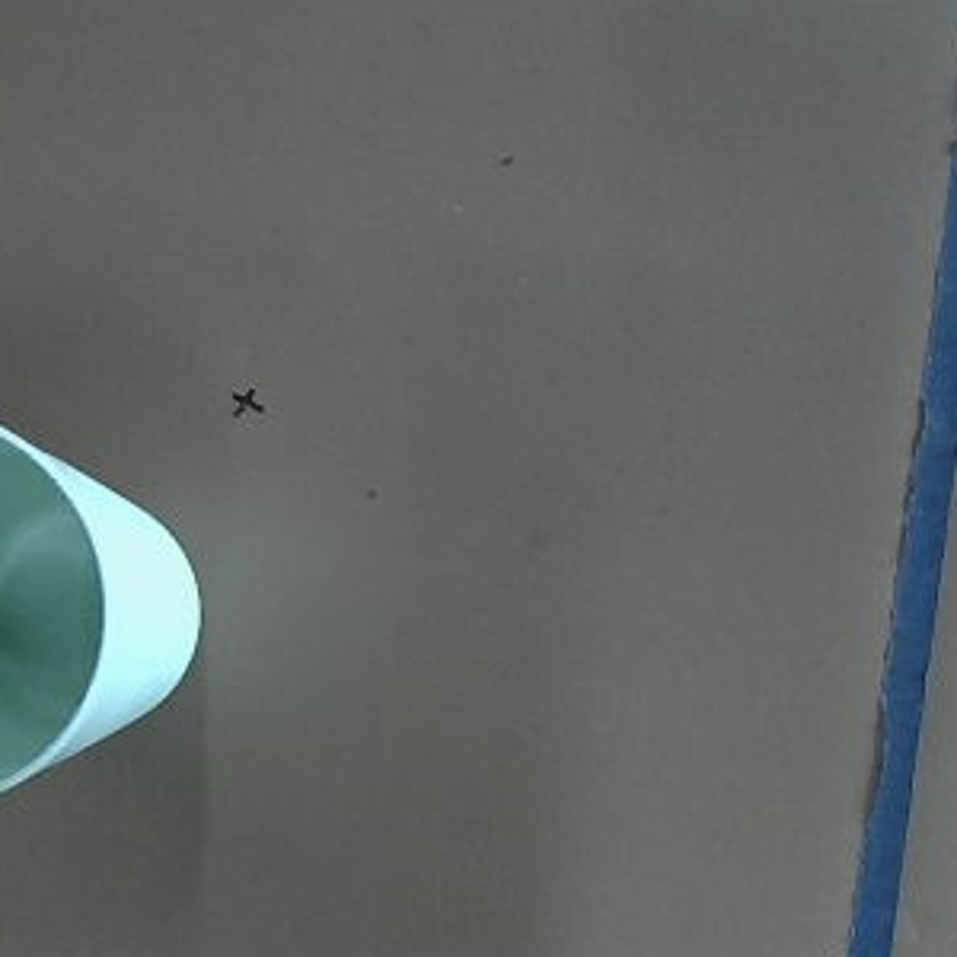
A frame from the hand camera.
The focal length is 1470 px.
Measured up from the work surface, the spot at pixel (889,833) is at 0.0 cm.
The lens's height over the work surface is 35.1 cm.
